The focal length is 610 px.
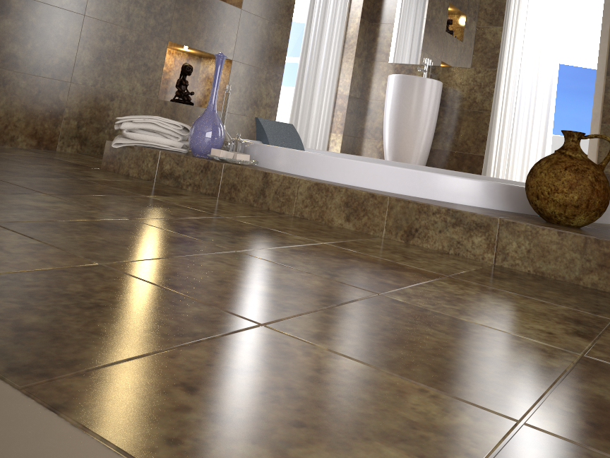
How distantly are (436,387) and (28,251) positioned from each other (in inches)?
26.9

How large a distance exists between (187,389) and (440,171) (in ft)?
10.5

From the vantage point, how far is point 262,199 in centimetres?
212

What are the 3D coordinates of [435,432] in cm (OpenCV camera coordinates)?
(12, 18, 62)

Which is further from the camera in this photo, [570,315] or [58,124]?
[58,124]

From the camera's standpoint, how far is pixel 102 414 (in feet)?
1.82

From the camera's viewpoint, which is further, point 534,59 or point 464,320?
point 534,59

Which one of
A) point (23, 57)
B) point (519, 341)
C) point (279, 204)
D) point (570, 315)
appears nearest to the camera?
point (519, 341)

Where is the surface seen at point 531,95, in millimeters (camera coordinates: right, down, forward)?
(1767, -1009, 4614)

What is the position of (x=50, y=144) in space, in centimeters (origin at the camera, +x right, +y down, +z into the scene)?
(-128, -42, 311)

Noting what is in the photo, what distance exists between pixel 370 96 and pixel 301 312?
473 cm

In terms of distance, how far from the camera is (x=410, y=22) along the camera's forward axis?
5.18 metres

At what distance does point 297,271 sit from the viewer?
3.97 ft

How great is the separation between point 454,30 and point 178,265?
4477 mm

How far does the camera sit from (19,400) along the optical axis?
1.84 ft

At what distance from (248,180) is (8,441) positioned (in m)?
1.68

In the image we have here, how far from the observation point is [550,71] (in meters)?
4.53

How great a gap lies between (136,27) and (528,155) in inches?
120

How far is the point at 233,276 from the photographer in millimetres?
1096

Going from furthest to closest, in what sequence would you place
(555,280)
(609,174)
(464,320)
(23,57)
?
1. (609,174)
2. (23,57)
3. (555,280)
4. (464,320)

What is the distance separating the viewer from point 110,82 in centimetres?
330

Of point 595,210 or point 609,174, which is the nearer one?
point 595,210

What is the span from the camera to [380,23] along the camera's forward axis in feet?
17.6
